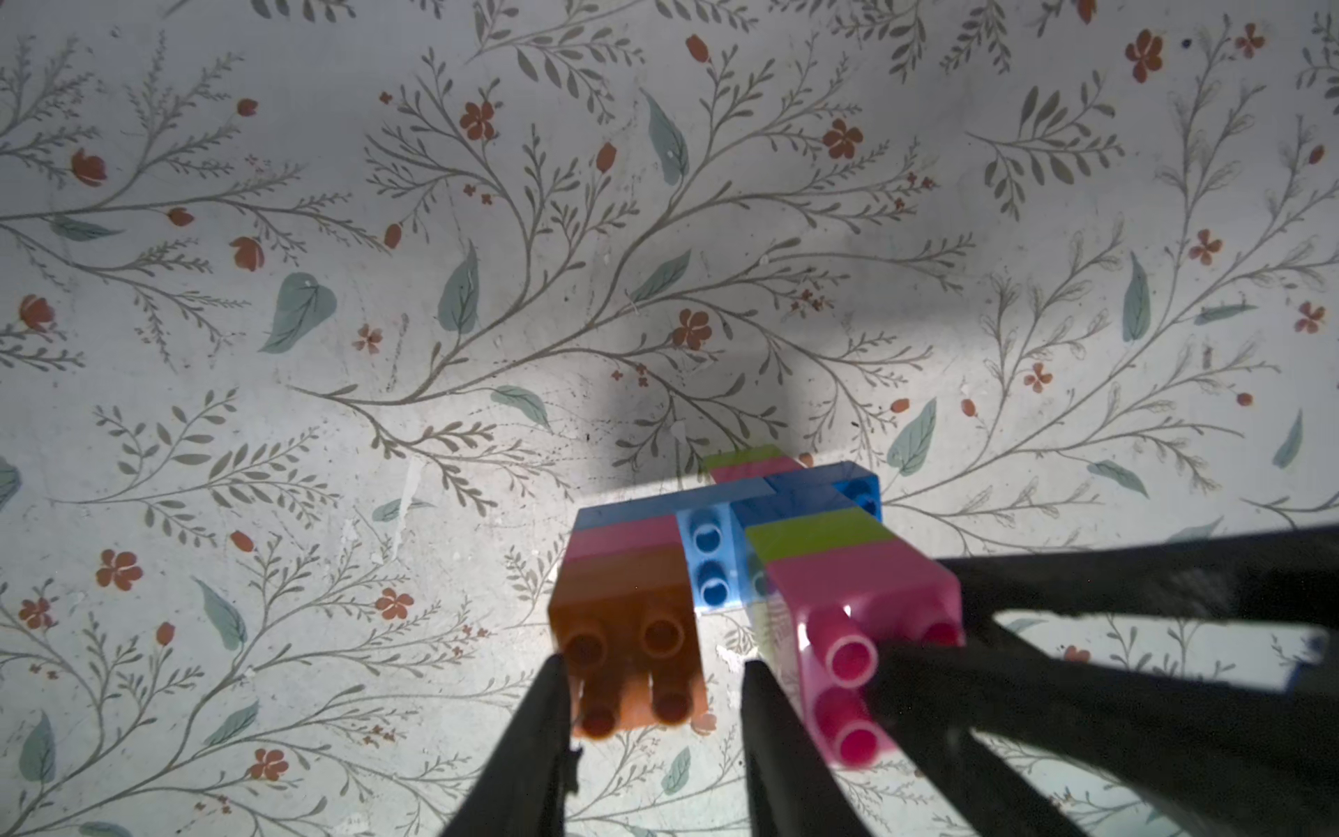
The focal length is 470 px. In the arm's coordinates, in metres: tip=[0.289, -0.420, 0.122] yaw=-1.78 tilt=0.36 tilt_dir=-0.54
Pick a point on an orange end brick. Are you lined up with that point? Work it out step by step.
Orange end brick: at (630, 601)
Spot straight below the gripper: (667, 670)
Gap right in the picture ≈ -0.008 m
Gap up in the picture ≈ 0.014 m
Picture right, in the arm's axes = (cos(yaw), sin(yaw)) = (cos(-1.78), sin(-1.78)) = (-0.208, -0.978)
Picture up, in the arm's axes = (-sin(yaw), cos(yaw)) = (0.978, -0.208)
Move = gap right * picture right + gap up * picture up = -0.008 * (-0.208, -0.978) + 0.014 * (0.978, -0.208) = (0.015, 0.005) m
New position = tip + move = (0.289, -0.420) + (0.015, 0.005) = (0.304, -0.415) m
Length of the move = sqrt(0.015^2 + 0.005^2) = 0.016 m
Lined up (within 0.02 m)? 0.016 < 0.02, so yes
